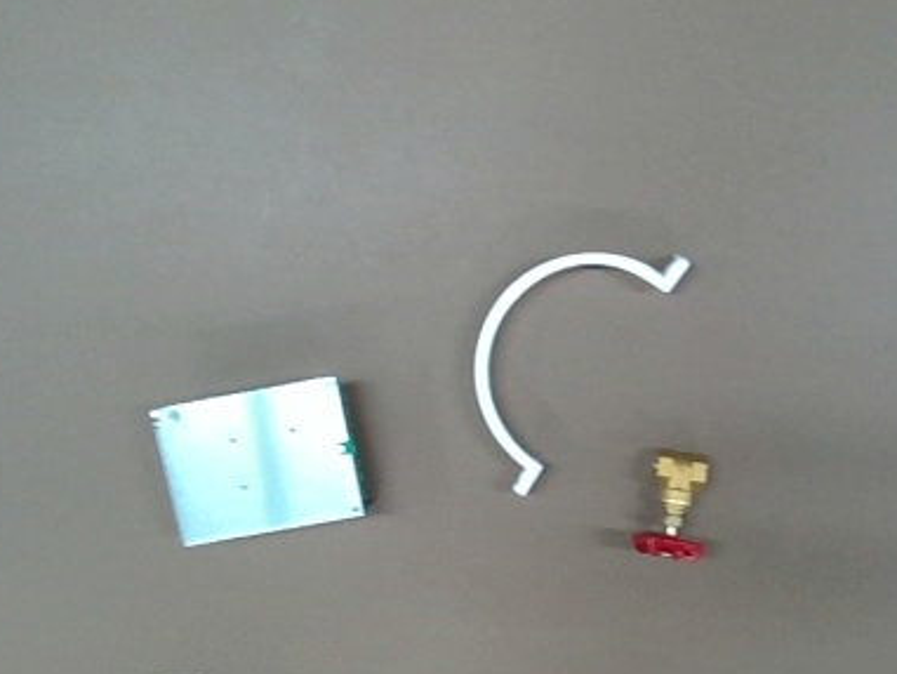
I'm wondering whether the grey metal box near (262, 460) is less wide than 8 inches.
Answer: Yes.
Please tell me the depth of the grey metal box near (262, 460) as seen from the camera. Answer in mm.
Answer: That's 627 millimeters.
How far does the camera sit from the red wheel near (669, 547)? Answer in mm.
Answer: Somewhere near 625 millimeters.
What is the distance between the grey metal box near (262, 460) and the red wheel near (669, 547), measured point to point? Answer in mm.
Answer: About 286 millimeters, straight-line.
